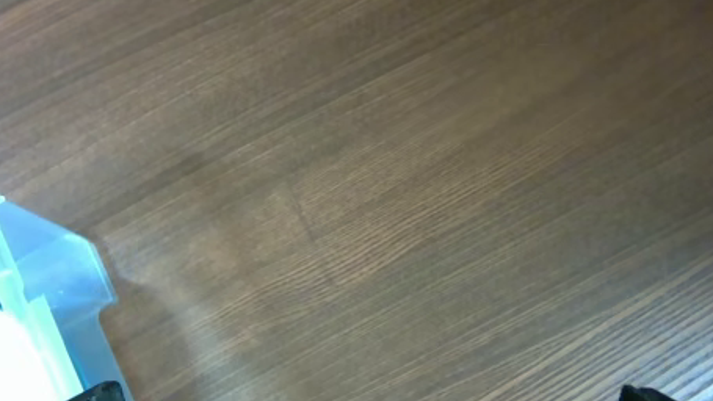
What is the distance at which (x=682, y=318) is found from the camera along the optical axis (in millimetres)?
356

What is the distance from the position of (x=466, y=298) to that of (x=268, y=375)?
0.523 ft

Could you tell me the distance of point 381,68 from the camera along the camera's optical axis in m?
0.435

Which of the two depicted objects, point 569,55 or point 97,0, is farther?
point 97,0

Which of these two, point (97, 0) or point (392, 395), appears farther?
point (97, 0)

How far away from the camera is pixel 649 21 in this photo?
0.419 m

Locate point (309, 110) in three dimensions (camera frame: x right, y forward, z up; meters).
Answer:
(-0.038, 0.432, 0.075)

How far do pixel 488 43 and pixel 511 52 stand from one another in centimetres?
2.1

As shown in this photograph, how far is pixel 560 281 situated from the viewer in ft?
1.225

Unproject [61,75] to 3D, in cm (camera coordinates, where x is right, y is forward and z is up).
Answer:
(-26.1, 46.8, 11.0)

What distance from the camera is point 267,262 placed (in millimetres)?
403

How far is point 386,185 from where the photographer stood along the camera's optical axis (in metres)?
0.408

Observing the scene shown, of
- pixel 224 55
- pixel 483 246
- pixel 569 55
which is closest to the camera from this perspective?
pixel 483 246

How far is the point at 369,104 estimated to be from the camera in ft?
1.403

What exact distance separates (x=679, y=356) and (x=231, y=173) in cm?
37.1

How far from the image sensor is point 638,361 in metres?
0.352

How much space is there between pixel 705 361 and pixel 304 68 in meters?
0.386

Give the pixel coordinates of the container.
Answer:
(28, 262)
